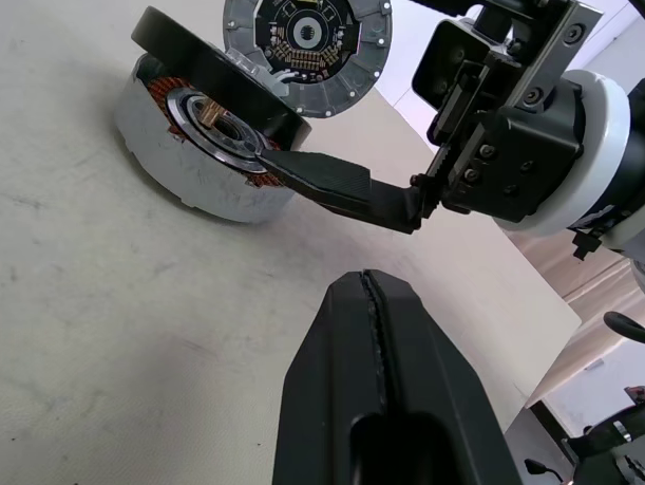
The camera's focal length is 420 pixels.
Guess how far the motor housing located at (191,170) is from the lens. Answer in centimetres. 16.5 cm
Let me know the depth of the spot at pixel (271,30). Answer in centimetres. 21.5 cm
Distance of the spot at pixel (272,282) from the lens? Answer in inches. 7.2 in
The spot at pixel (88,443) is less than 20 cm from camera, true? yes
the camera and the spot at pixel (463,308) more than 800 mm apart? no
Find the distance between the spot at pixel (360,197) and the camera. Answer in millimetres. 164 mm
